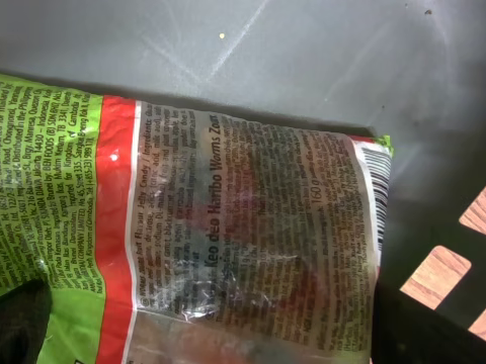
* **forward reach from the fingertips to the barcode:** 1.9cm
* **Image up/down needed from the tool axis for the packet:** up
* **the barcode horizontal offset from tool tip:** 5.2cm right
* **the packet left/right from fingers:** 0.2cm left
